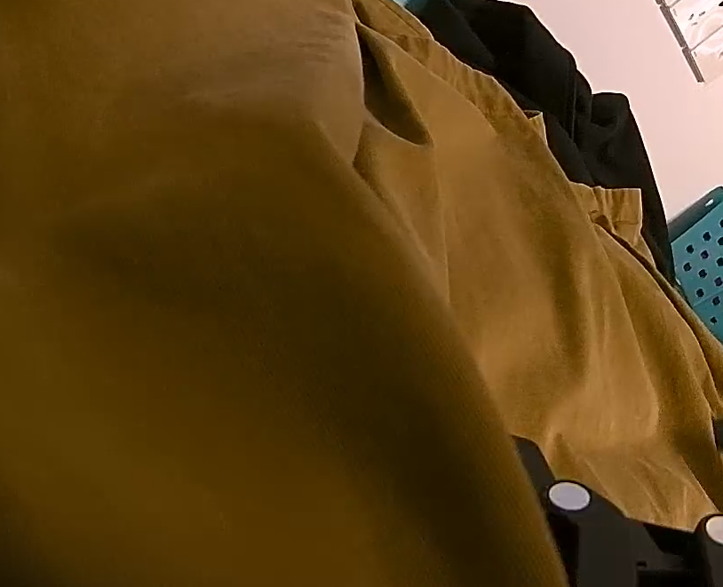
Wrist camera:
**Question:** How much larger is the depth of the teal perforated chair near 722,258 than that of the point at 567,567?
**Answer:** 72.9 cm

**Question:** Which sits closer to the camera, the point at 167,239 or the point at 506,225, in this frame?
**Answer:** The point at 167,239

**Question:** How far away from the viewer does the large mustard-yellow garment near 65,178 sit?
**Answer:** 7.6 cm

**Question:** how far away is the point at 247,55 from the teal perforated chair near 722,258
**Answer:** 94.9 cm

**Question:** Of the point at 247,55 and the point at 433,477, which sits deeper in the scene?
**Answer:** The point at 247,55

